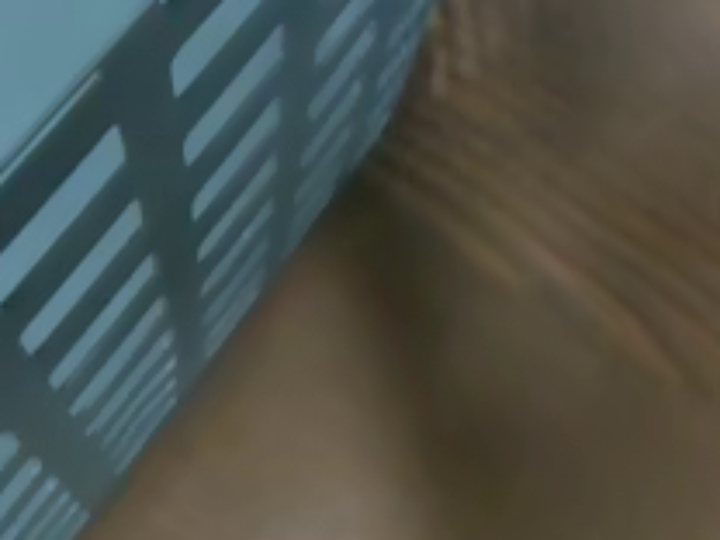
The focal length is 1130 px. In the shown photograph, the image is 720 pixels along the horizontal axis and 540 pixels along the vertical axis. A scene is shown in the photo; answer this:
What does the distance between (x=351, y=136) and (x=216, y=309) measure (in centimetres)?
6.6

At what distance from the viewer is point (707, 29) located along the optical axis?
41.4cm

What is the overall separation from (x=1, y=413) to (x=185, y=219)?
45 mm

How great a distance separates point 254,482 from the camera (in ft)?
1.144

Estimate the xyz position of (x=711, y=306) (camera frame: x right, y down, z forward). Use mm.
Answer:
(121, 12, 374)

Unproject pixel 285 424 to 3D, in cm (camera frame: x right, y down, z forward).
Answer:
(-2.2, 4.8, 35.6)

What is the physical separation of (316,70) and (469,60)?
0.191 meters

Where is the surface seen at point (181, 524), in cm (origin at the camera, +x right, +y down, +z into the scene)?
(-5.1, 7.6, 34.4)

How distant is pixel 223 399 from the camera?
358 mm

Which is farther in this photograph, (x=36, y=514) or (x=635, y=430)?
(x=635, y=430)

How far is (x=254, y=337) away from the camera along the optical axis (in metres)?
0.365

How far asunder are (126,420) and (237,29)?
132 mm

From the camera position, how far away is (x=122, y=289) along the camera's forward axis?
0.620 ft

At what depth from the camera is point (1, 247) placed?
132 mm

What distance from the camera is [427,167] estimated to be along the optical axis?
0.389 meters

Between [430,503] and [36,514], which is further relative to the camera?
[430,503]

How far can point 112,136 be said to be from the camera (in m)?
0.141

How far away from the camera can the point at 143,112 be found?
14.5 cm

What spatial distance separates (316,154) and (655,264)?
0.491 ft

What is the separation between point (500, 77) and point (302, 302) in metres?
0.108
